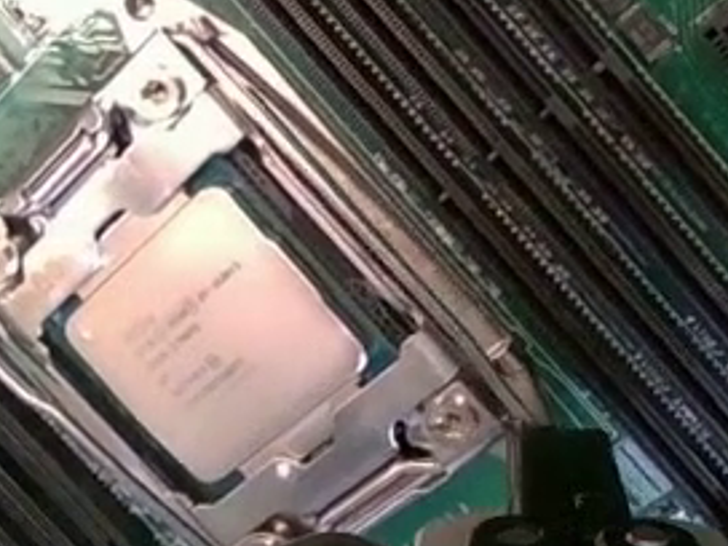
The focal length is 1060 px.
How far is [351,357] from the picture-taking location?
0.172 m

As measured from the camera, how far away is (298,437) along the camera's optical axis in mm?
181

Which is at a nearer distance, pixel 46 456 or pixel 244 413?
pixel 244 413

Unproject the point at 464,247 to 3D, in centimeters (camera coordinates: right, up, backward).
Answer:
(1.6, 0.4, -16.5)

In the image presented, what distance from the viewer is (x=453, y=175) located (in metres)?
0.158

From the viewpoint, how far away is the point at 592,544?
0.114 meters

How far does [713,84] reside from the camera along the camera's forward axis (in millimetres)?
145

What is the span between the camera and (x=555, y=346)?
0.540 feet

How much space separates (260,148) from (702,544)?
0.293 ft

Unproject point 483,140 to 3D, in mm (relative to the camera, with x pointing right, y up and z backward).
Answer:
(18, 20, -155)

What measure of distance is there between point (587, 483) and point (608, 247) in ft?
0.124

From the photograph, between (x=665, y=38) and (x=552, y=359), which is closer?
(x=665, y=38)

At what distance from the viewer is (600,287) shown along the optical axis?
0.515 feet

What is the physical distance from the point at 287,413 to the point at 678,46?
8.7cm

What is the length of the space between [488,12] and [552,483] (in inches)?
2.59

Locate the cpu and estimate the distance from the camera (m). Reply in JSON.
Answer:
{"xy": [218, 341], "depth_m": 0.178}

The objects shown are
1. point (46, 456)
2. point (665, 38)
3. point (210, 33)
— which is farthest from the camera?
point (46, 456)

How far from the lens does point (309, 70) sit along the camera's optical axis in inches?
6.46

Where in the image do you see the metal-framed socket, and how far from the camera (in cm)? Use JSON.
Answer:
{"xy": [76, 194], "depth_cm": 17.9}
